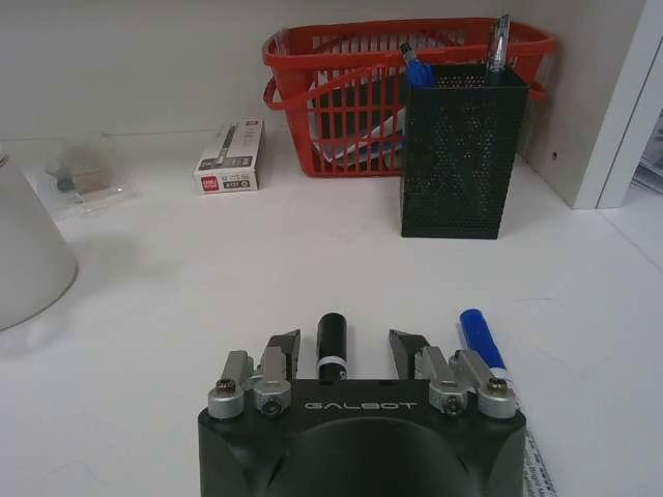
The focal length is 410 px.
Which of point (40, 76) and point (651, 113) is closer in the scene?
point (651, 113)

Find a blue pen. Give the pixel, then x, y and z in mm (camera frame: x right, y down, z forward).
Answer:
(477, 335), at (78, 44, 210)

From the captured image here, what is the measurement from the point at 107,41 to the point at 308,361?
47.2cm

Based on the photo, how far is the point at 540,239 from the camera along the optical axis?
299 mm

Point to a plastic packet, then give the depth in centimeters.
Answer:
(86, 174), 40.9 centimeters

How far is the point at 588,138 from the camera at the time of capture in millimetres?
305

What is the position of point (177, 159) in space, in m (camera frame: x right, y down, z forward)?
(-0.169, -0.104, 0.460)

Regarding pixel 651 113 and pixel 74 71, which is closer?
pixel 651 113

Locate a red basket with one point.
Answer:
(342,84)

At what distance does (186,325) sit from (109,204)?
0.198 m

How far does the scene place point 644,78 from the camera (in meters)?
0.270

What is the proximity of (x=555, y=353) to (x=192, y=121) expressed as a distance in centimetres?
49.1

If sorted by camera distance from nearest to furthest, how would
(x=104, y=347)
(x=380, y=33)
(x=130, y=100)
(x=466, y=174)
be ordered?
(x=104, y=347), (x=466, y=174), (x=380, y=33), (x=130, y=100)

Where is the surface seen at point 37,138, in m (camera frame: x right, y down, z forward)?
(-0.392, -0.154, 0.545)

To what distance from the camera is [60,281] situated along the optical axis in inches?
10.72

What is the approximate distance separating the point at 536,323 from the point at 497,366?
57 mm

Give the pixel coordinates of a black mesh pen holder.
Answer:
(451, 155)

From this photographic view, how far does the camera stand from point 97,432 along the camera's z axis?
0.629ft

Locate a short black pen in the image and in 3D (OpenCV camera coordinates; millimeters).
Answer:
(332, 340), at (3, 46, 209)

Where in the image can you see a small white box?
(230, 157)

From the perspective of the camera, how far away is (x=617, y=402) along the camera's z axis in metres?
0.190

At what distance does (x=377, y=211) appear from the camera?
34.4cm

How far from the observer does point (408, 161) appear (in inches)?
10.82
